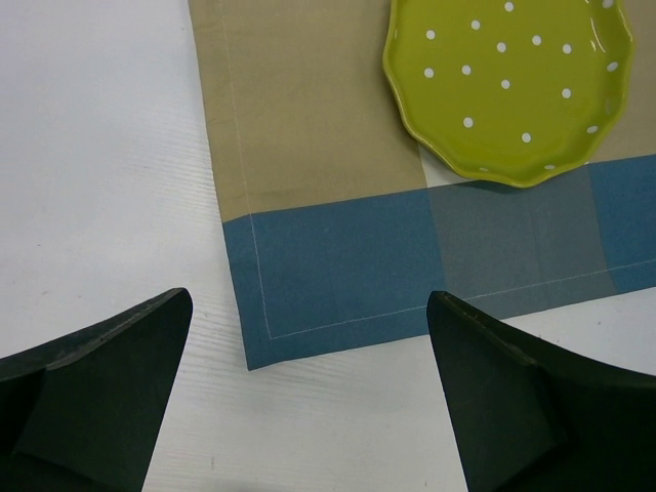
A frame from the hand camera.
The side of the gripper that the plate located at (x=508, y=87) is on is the right.
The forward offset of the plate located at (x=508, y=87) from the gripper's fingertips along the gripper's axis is 210mm.
